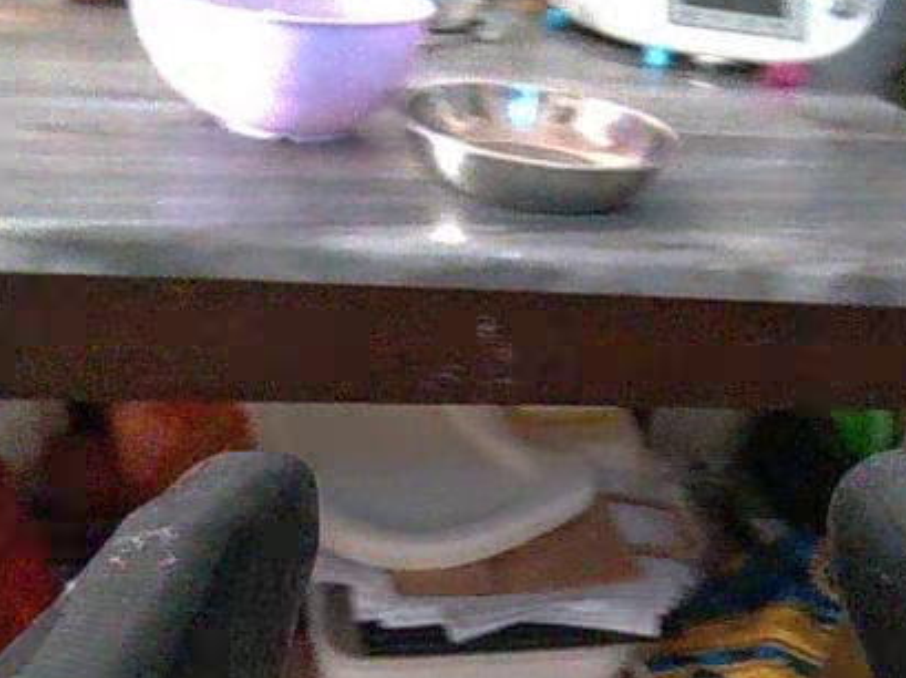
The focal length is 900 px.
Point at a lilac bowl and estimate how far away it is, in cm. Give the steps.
Location: (282, 52)
Opposite edges: (139, 35), (408, 69)
Size in the image = √((408 - 139)² + (69 - 35)²) = 271 px
True size ≈ 12.2 cm
Distance = focal length · true size / size in the image = 900 · 12.2 / 271 = 40.5 cm
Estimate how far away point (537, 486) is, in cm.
89.4
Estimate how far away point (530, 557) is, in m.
0.858
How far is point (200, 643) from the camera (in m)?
0.068
